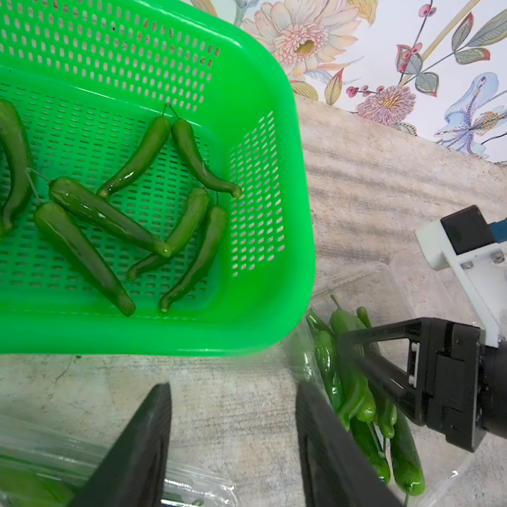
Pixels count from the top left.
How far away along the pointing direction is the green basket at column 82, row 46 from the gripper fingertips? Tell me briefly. The green basket is 24.2cm ahead.
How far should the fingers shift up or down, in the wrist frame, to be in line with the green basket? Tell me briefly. It's 10.3cm up.
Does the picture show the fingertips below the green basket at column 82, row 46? Yes.
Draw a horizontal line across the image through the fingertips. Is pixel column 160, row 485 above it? No.
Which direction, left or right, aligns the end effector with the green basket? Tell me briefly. left
